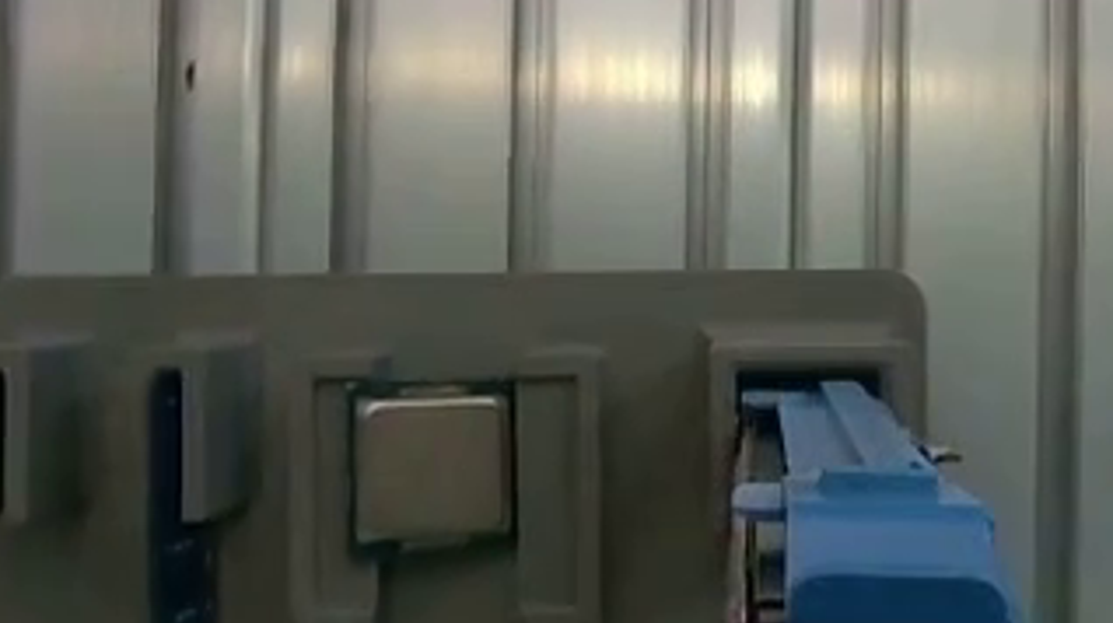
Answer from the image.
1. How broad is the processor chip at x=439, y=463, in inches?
About 1.3 in.
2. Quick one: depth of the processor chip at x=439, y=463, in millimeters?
About 294 mm.
